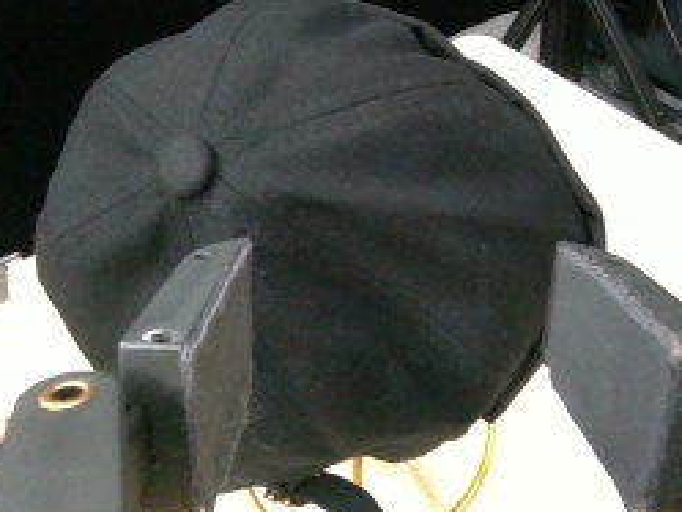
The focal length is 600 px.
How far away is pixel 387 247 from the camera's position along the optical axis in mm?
165

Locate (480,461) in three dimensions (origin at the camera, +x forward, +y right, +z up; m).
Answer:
(0.329, 0.077, -0.112)

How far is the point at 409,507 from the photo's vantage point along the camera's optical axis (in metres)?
0.322

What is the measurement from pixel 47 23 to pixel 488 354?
3.255ft

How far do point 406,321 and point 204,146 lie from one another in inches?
2.95

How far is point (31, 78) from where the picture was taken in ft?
3.198

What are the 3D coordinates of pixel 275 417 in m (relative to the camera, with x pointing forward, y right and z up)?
(0.176, -0.019, -0.047)

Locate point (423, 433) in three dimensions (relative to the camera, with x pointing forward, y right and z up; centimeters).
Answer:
(19.4, 2.7, -5.7)

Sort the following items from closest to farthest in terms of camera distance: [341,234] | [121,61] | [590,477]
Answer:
[341,234] < [121,61] < [590,477]

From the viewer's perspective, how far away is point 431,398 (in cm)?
18.6

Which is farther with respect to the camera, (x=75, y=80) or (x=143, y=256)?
(x=75, y=80)

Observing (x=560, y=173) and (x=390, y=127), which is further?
(x=560, y=173)

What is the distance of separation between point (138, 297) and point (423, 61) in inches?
4.37

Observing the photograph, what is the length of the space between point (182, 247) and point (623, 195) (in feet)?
1.229

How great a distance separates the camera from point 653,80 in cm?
144.1

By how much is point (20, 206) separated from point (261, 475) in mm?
1106

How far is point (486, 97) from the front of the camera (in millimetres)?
180

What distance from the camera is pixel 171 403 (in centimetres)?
7.0

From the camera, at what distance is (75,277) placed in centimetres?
17.7

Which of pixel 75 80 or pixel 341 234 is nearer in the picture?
pixel 341 234

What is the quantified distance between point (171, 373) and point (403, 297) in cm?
10.8

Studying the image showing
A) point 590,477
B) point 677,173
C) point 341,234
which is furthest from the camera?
point 677,173

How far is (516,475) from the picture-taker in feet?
1.052
